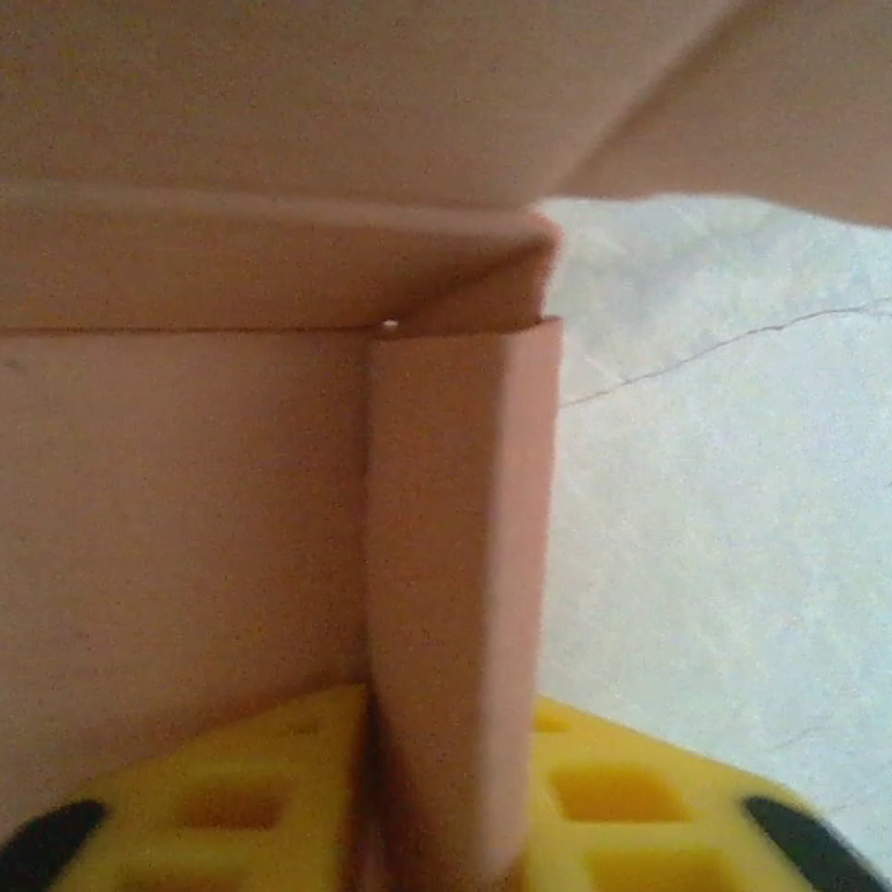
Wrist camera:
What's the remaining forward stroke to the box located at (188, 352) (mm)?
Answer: 9
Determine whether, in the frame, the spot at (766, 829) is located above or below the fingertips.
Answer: below
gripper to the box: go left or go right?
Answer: left
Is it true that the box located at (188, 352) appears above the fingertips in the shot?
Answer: yes
